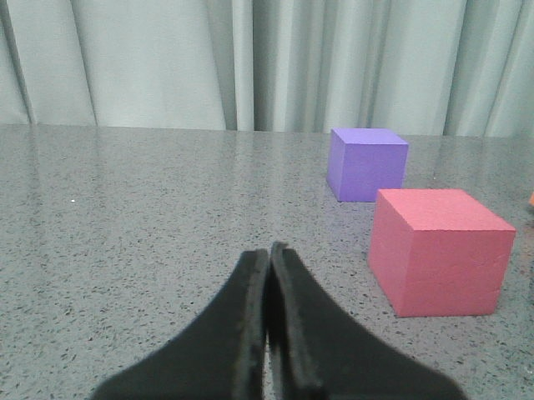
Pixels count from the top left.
**Pulled directly away from the camera, would the purple cube located at column 368, row 157 lead the way ahead of the pink-red cube located at column 440, row 250?
a) no
b) yes**
b

**With y measured upward from the image's bottom edge, which of the pink-red cube located at column 440, row 250 or the purple cube located at column 368, row 157 comes first when sorting by y ascending?
a) the pink-red cube
b) the purple cube**
a

